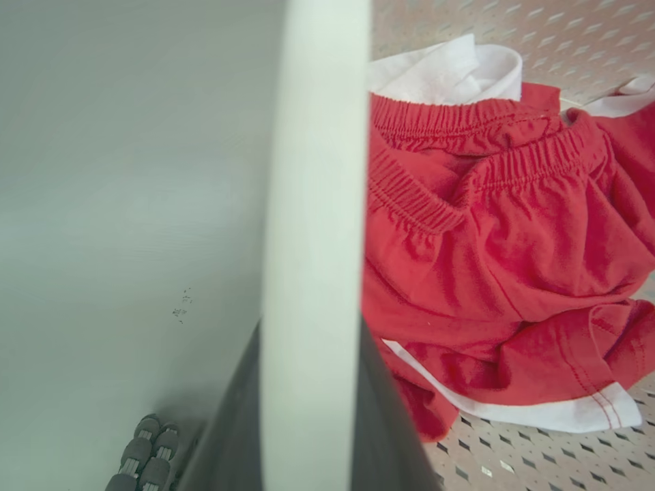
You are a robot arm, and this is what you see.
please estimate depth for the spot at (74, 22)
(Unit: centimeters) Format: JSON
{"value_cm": 29.3}
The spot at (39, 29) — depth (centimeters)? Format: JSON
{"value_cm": 28.5}
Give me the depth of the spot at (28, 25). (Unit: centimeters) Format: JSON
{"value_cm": 28.1}
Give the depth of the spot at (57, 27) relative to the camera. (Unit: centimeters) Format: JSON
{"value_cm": 28.9}
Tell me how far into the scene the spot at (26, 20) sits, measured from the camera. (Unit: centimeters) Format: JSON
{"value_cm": 28.1}
